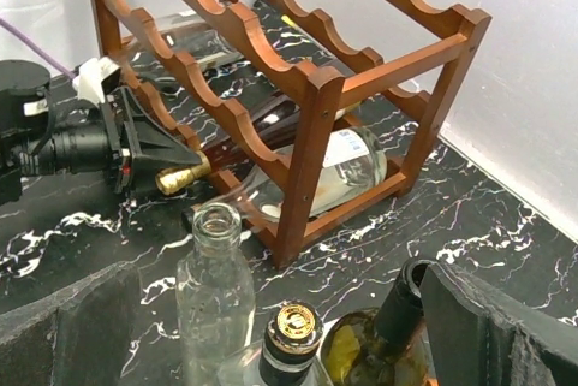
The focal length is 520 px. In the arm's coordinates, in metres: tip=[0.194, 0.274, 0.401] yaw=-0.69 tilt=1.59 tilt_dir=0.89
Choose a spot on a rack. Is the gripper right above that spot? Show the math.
Rack: at (325, 91)
Where the gripper would land: below the image
Gap right in the image ≈ 0.039 m
Gap up in the image ≈ 0.255 m
Image right, in the arm's axes = (cos(yaw), sin(yaw)) = (cos(-0.69), sin(-0.69)) = (0.771, -0.637)
Image up, in the arm's axes = (-sin(yaw), cos(yaw)) = (0.637, 0.771)
Move = gap right · image right + gap up · image up = 0.039 · (0.771, -0.637) + 0.255 · (0.637, 0.771) = (0.193, 0.172) m
Target = tip + move = (0.194, 0.274) + (0.193, 0.172) = (0.387, 0.446) m
Distance to move = √(0.193² + 0.172²) = 0.259 m
Lined up (within 0.02 m)? 0.259 ≥ 0.02, so no
